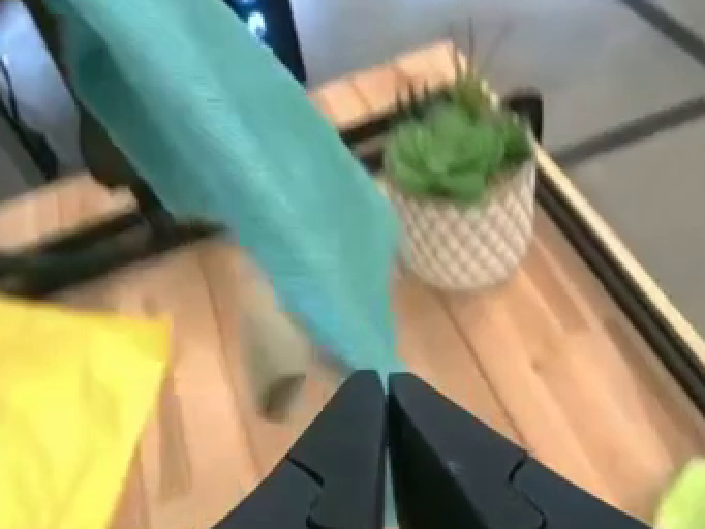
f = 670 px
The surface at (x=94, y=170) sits sixty-six centimetres from the camera.
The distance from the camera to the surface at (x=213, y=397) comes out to sixty-two centimetres.
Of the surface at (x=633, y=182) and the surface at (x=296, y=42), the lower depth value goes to the surface at (x=633, y=182).
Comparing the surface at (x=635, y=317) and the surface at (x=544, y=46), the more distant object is the surface at (x=544, y=46).
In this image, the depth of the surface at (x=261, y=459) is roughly fifty-eight centimetres.
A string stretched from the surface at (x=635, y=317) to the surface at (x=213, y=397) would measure thirty-nine centimetres.
